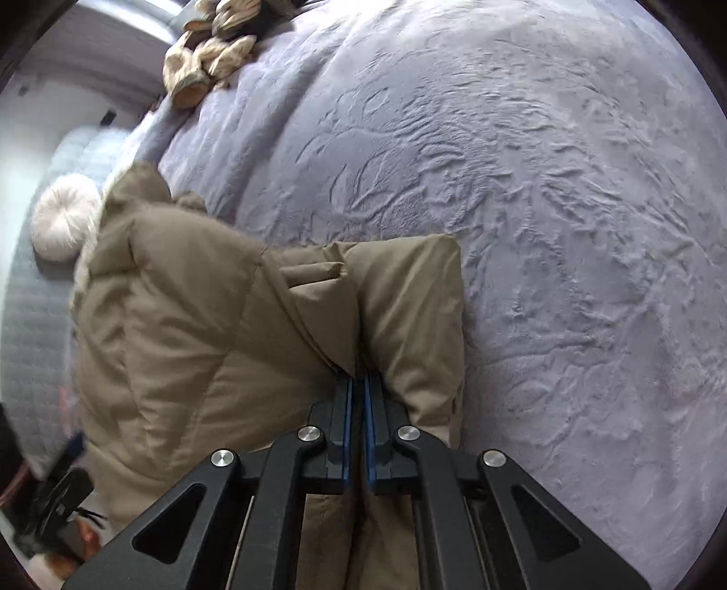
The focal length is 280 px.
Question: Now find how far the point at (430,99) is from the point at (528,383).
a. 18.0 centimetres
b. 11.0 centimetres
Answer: a. 18.0 centimetres

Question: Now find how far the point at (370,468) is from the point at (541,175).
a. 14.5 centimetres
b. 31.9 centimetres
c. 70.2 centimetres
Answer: a. 14.5 centimetres

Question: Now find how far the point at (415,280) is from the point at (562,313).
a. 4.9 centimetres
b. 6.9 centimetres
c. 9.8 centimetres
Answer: b. 6.9 centimetres

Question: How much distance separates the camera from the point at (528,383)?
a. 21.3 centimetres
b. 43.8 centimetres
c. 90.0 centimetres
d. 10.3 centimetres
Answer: d. 10.3 centimetres

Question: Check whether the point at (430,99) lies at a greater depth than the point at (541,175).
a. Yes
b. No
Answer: a. Yes

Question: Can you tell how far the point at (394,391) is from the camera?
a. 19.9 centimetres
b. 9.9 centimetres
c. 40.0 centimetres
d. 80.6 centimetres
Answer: b. 9.9 centimetres

